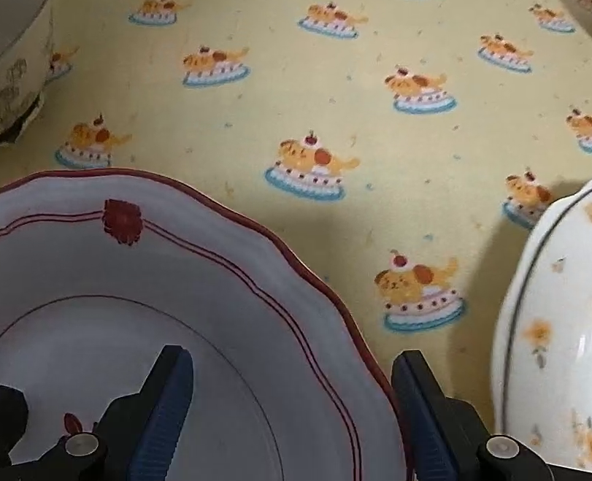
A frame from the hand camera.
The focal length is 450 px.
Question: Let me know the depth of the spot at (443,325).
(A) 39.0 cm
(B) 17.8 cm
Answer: B

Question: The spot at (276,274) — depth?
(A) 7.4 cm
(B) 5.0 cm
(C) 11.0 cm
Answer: C

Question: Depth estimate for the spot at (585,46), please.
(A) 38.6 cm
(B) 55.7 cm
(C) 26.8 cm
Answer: C

